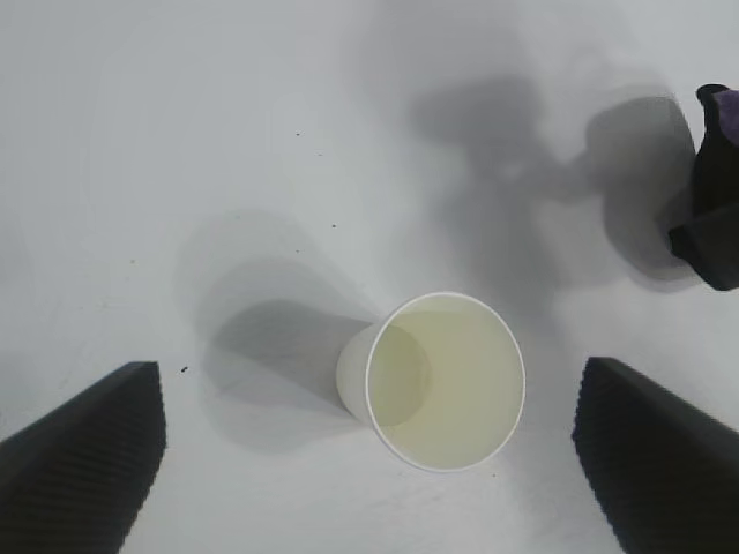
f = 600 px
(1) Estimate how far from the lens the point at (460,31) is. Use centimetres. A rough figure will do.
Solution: 35
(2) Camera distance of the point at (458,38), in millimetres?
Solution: 347
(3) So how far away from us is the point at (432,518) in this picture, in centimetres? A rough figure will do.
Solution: 30
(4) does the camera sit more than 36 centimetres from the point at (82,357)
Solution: no
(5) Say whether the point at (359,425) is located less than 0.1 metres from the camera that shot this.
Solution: no
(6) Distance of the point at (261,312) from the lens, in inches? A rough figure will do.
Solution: 11
